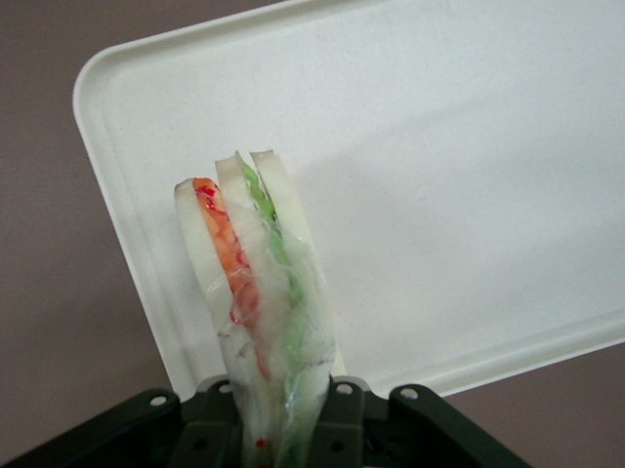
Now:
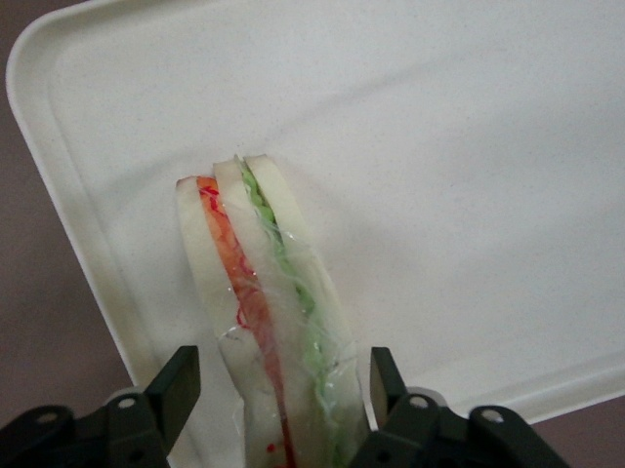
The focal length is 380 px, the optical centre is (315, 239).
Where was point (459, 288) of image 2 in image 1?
[422, 271]
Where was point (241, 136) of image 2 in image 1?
[250, 144]
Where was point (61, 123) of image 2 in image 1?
[109, 129]
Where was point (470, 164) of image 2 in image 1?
[430, 172]
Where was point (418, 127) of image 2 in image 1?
[390, 141]
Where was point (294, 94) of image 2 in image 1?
[293, 112]
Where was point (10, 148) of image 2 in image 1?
[68, 148]
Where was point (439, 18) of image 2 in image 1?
[407, 58]
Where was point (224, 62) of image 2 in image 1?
[239, 87]
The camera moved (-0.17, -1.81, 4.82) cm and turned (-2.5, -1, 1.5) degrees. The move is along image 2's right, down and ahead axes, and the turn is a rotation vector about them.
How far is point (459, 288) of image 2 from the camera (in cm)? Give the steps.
In image 1: (422, 271)
Lens distortion: small
With the camera's turn undone = (422, 271) rotated by (2.5, 1, -1.5) degrees = (429, 252)
Parallax in y = 252 - 288 = -36 px
Pixels from centre = 252 - 239 = 13 px
Depth = (focal length * move down - pixels from centre * move ahead) / parallax = (380 * (-1.81) - 13 * 4.82) / (-36) = (-687.8 - 62.66) / (-36) = -750.46 / (-36) = 20.8 cm
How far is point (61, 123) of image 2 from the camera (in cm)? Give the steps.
In image 1: (109, 129)
Lens distortion: small
With the camera's turn undone = (109, 129) rotated by (2.5, 1, -1.5) degrees = (112, 117)
Parallax in x = 112 - 61 = 51 px
Pixels from centre = 112 - 315 = -203 px
Depth = (focal length * move right - pixels from centre * move ahead) / parallax = (380 * (-0.17) - (-203) * 4.82) / 51 = (-64.6 - (-978.46)) / 51 = 913.86 / 51 = 17.9 cm
